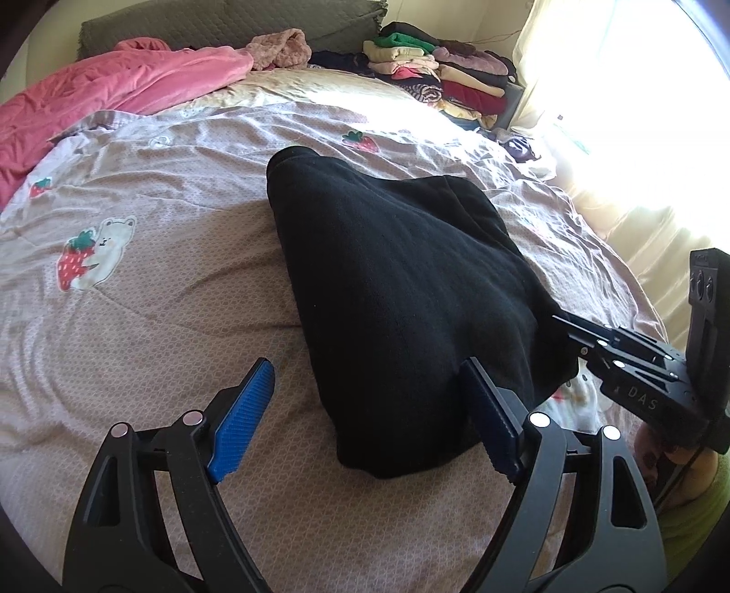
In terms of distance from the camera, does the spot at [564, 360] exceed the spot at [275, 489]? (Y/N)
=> Y
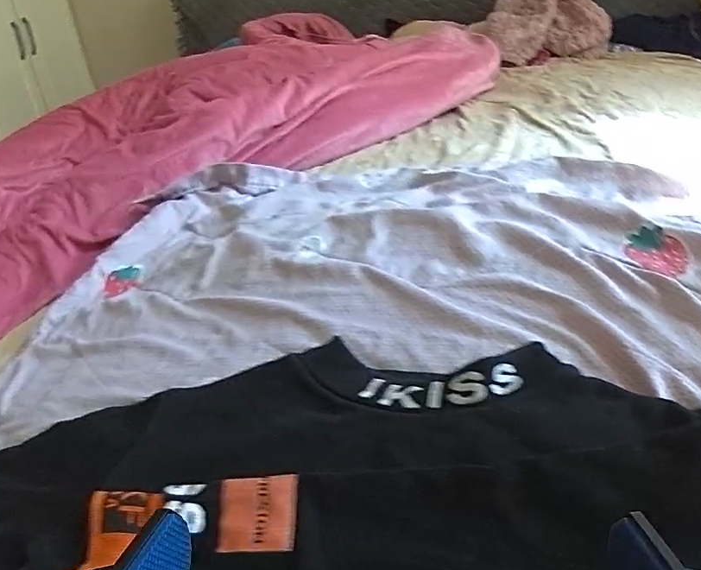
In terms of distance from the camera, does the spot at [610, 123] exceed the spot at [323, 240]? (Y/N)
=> Y
